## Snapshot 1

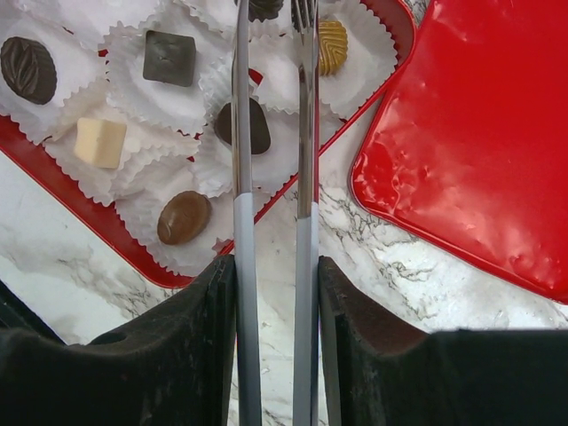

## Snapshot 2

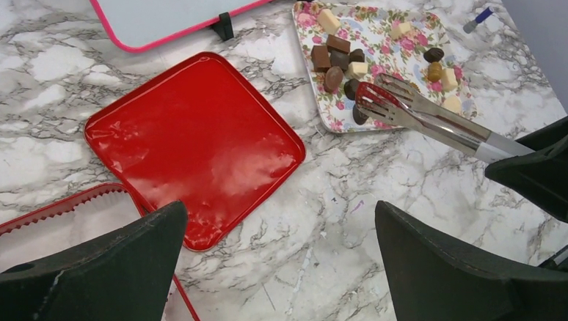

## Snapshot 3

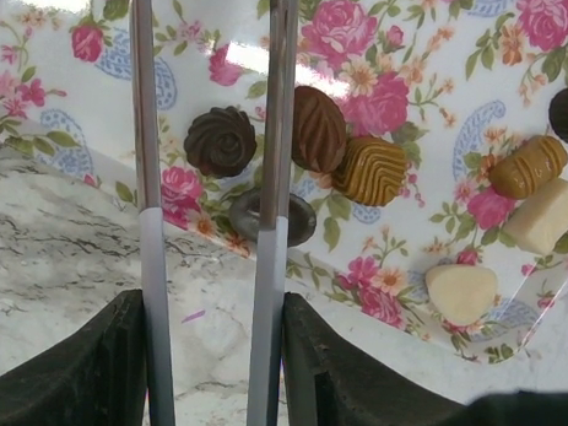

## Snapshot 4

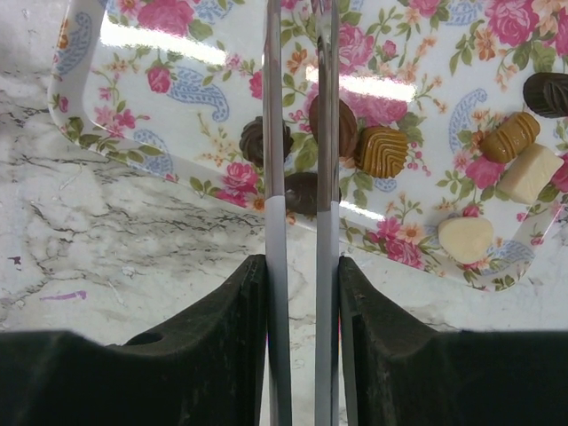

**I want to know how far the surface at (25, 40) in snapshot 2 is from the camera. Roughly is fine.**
0.35 metres

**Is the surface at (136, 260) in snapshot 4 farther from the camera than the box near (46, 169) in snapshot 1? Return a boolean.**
true

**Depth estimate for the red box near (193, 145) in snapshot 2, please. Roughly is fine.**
0.36 metres

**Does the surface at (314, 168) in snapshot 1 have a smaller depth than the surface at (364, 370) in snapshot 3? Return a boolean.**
false

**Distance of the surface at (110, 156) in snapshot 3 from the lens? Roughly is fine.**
0.21 metres

